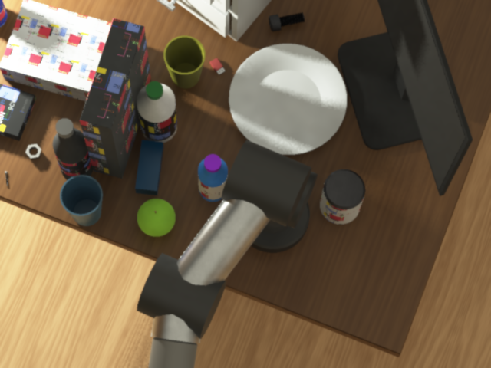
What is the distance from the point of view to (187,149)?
2.73m

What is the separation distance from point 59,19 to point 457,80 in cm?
75.3

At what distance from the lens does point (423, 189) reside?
271.5cm

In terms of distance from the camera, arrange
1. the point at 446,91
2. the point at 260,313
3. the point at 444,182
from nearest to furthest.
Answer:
1. the point at 446,91
2. the point at 444,182
3. the point at 260,313

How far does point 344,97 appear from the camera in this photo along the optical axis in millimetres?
2744

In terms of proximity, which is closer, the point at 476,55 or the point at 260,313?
the point at 476,55

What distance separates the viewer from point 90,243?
3.35 metres

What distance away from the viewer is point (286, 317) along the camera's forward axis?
331.0 cm

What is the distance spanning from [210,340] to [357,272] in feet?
2.33

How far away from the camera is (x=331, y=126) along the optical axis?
2730mm

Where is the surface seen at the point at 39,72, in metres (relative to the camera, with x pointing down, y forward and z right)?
(-0.204, 2.703, -0.377)

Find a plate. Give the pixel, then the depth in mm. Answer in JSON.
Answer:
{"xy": [288, 99], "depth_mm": 2757}

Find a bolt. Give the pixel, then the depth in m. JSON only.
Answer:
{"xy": [285, 21], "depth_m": 2.783}

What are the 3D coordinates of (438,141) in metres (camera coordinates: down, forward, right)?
(-0.072, 2.496, 0.326)

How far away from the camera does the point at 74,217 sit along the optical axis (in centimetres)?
260.6

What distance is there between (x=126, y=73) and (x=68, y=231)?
96.0 cm

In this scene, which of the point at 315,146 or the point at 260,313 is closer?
the point at 315,146

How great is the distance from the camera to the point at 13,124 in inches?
106.71

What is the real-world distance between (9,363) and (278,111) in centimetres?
94.5
